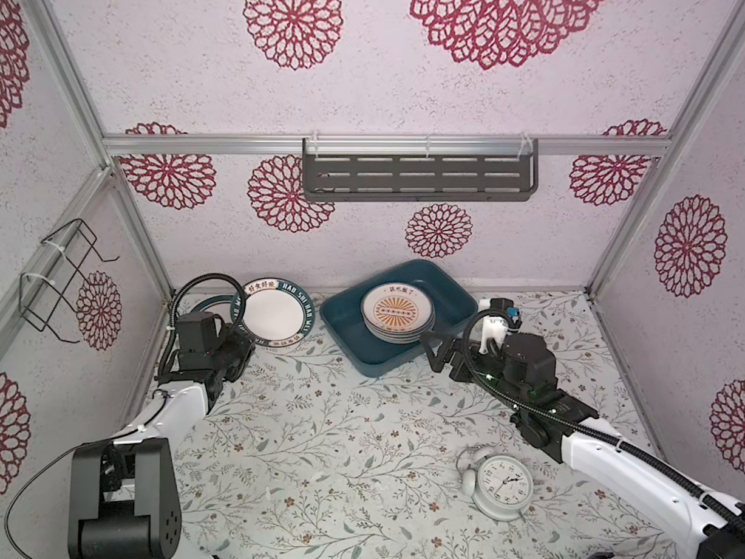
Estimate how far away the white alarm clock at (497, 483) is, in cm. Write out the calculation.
True span: about 13.6 cm
Endpoints: (461, 483), (533, 483)
Span in pixels = 533 - 461 = 72 px
Focal length: about 450 px
Distance from the camera = focal length * true span / span in pixels = 450 * 13.6 / 72 = 85.0 cm
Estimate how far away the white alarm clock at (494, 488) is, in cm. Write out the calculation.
True span: about 12.1 cm
Endpoints: (494, 455), (494, 521)
Span in pixels = 521 - 455 = 66 px
Distance from the camera = focal length * true span / span in pixels = 450 * 12.1 / 66 = 82.5 cm
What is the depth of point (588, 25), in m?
0.806
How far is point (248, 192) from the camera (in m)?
1.057
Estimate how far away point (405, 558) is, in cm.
81.0
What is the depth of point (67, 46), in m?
0.820
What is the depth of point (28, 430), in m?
0.768
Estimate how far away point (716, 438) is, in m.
0.875
